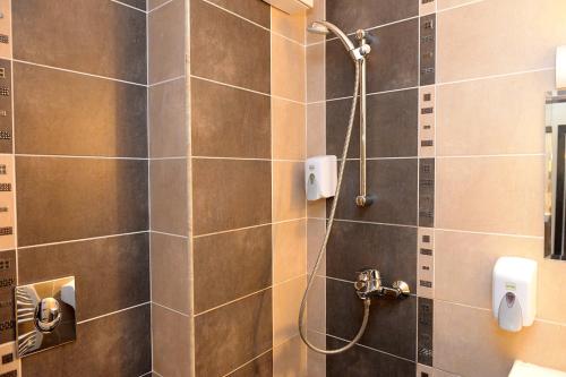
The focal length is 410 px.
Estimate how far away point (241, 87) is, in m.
1.453
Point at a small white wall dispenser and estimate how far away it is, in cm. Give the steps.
Pixel: (514, 292)
Edges: (514, 331), (515, 257)
Span in the image = sqrt((515 - 514)**2 + (331 - 257)**2) = 74 px
Real span ~ 21.5 cm
Distance from the camera = focal length * real span / span in the image = 410 * 21.5 / 74 = 119.1 cm
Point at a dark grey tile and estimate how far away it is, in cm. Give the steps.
Pixel: (77, 114)
Edges: (14, 102), (146, 128)
Span in the image = sqrt((146 - 14)**2 + (128 - 102)**2) = 135 px
Real span ~ 41.1 cm
Distance from the camera = focal length * real span / span in the image = 410 * 41.1 / 135 = 124.8 cm
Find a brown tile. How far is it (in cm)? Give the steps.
Pixel: (79, 198)
Edges: (17, 202), (146, 194)
Span in the image = sqrt((146 - 17)**2 + (202 - 194)**2) = 129 px
Real span ~ 39.6 cm
Distance from the camera = focal length * real span / span in the image = 410 * 39.6 / 129 = 125.9 cm
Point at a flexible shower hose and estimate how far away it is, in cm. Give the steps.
Pixel: (326, 241)
Edges: (322, 352), (356, 62)
Span in the image = sqrt((356 - 322)**2 + (352 - 62)**2) = 292 px
Real span ~ 105.8 cm
Distance from the camera = focal length * real span / span in the image = 410 * 105.8 / 292 = 148.6 cm
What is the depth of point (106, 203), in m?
1.316
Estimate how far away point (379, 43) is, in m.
1.517
